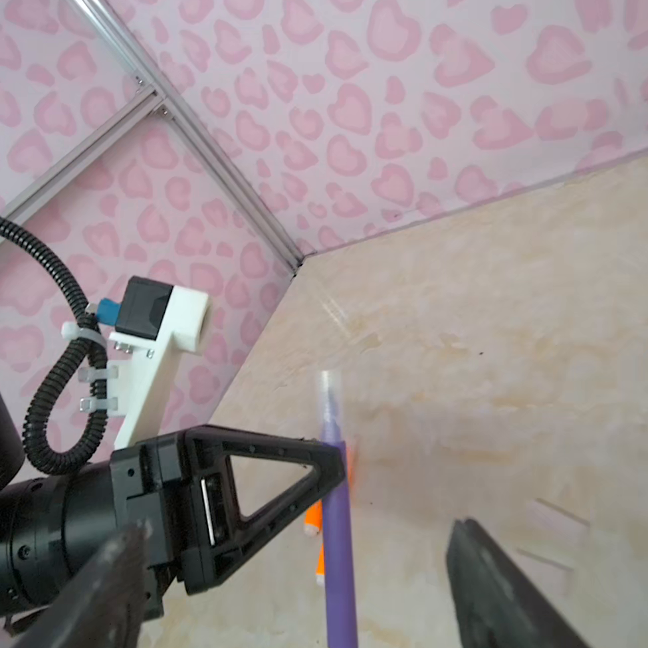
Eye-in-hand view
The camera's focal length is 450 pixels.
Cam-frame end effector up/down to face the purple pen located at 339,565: Down
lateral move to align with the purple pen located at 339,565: Right: 2.2 cm
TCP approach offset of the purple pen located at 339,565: 8.0 cm
